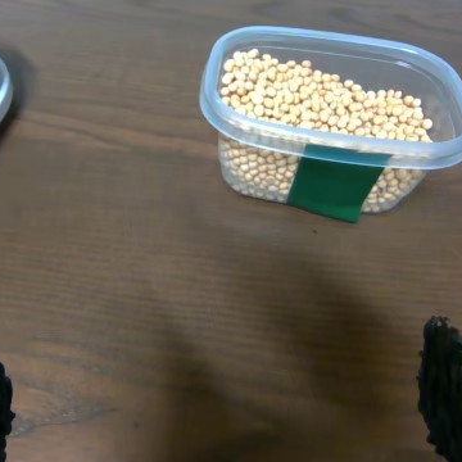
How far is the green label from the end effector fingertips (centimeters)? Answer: 18
